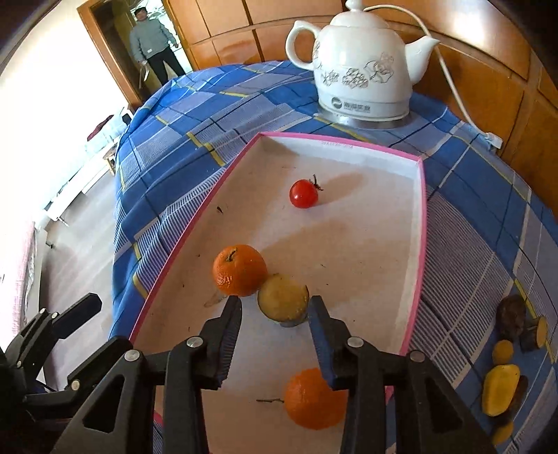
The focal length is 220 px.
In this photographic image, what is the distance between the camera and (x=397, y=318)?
127 mm

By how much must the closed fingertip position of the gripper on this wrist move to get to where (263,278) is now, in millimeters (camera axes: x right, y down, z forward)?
(-9, -12, 22)

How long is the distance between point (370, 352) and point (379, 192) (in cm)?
16.1

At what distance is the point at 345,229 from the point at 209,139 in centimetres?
25.8

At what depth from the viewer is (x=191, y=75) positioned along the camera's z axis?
57.3 centimetres

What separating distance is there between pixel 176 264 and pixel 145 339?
75mm

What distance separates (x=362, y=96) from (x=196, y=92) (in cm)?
55.2

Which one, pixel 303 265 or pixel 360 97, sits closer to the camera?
pixel 303 265

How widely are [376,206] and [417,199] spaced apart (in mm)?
40

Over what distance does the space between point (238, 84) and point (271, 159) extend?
40.1 cm

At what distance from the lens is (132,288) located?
0.601 feet

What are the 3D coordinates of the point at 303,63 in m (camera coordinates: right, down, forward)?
(0.047, -0.294, 0.254)

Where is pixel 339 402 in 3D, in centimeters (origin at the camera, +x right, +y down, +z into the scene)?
(3.5, 8.4, 8.7)

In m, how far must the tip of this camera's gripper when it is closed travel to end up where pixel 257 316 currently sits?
0.04

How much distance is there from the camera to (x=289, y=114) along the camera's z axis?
290 millimetres

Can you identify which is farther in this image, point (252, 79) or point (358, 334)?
point (252, 79)

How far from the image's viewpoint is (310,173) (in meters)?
0.21

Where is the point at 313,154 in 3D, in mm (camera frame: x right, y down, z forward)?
(43, -101, 223)

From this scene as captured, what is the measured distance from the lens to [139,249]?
0.22 m

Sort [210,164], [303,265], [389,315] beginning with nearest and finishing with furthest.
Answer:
[389,315] < [303,265] < [210,164]

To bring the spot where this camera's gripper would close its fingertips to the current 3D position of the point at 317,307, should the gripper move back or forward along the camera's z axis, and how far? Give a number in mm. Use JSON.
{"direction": "back", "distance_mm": 23}

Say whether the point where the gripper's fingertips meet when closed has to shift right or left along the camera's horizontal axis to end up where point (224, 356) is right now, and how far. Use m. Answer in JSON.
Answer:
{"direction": "left", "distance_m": 0.020}

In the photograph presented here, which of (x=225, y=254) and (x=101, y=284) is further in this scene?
(x=101, y=284)

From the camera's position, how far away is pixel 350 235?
0.17 meters

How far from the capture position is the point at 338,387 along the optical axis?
64 millimetres

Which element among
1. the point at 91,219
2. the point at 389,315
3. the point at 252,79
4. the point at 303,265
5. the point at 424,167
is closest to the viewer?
the point at 389,315

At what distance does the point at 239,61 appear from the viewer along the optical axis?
2.072 ft
